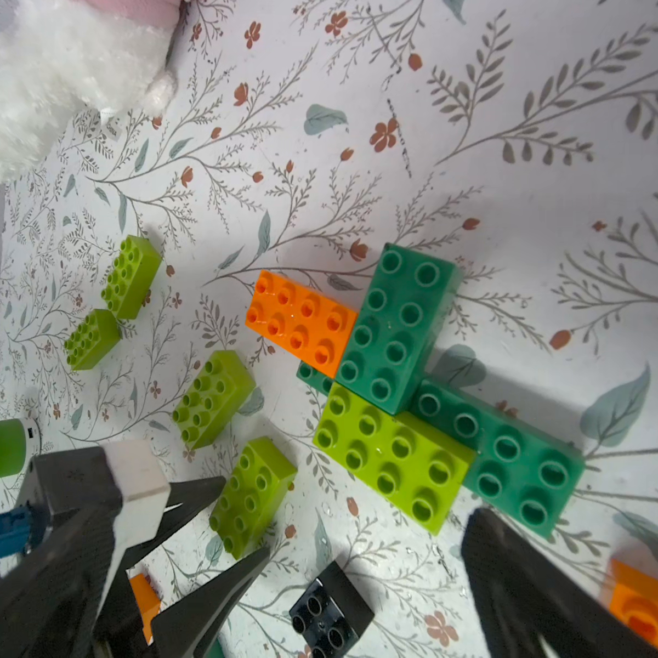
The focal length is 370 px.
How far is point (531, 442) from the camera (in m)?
0.143
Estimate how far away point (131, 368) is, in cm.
34.5
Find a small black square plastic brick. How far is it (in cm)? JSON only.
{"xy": [330, 613], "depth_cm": 19.1}
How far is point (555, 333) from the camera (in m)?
0.156
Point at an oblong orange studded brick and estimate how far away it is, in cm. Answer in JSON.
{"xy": [308, 325], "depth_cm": 18.4}
